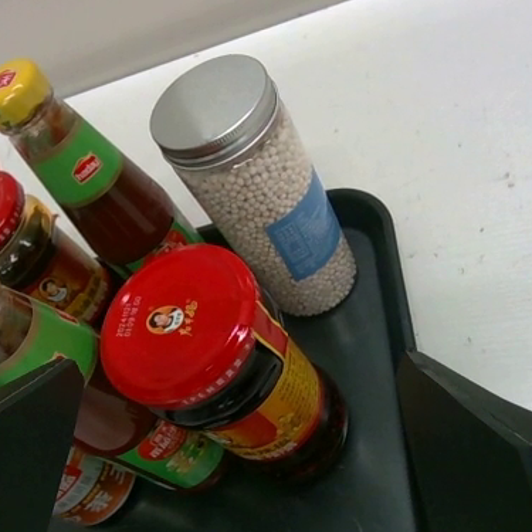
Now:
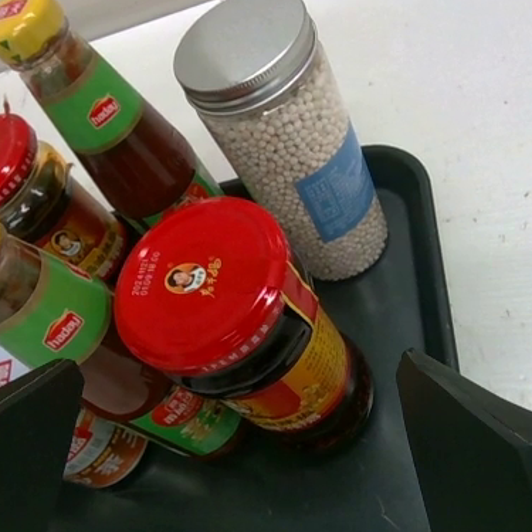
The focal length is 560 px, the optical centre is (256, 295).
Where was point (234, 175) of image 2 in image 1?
[209, 221]
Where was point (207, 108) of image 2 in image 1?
[182, 164]
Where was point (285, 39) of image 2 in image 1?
[250, 100]
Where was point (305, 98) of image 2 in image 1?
[270, 152]
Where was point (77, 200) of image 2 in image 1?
[63, 249]
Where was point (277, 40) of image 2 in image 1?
[242, 102]
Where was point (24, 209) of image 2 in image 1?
[13, 259]
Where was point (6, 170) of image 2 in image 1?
out of view
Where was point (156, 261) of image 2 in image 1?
[138, 305]
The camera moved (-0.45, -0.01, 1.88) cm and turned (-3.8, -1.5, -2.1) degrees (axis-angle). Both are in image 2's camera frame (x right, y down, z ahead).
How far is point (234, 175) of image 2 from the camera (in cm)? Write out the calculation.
Match in image 1: (209, 221)
Lens distortion: small
Corrected for the turn = (209, 221) rotated by (3.8, 1.5, 2.1) degrees = (227, 182)
Parallax in x = 227 - 234 = -7 px, too small to triangulate
Depth ~ 39.8 cm
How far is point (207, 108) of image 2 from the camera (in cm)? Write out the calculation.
Match in image 1: (182, 164)
Lens distortion: small
Corrected for the turn = (182, 164) rotated by (3.8, 1.5, 2.1) degrees = (201, 122)
Parallax in y = 122 - 108 = 14 px
Pixels from centre = 122 - 295 = -173 px
Depth = (focal length * move down - pixels from centre * move ahead) / parallax = (560 * (-0.01) - (-173) * 1.88) / 14 = (-5.6 - (-325.24)) / 14 = 319.64 / 14 = 22.8 cm
